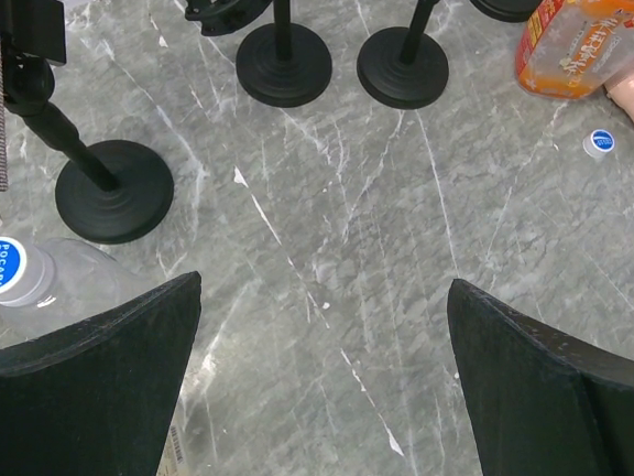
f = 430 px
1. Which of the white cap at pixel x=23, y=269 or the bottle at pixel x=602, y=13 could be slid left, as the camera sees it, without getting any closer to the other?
the white cap
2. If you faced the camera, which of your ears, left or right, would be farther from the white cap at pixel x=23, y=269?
left
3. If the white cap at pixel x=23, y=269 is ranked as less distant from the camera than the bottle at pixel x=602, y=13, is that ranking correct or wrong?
correct
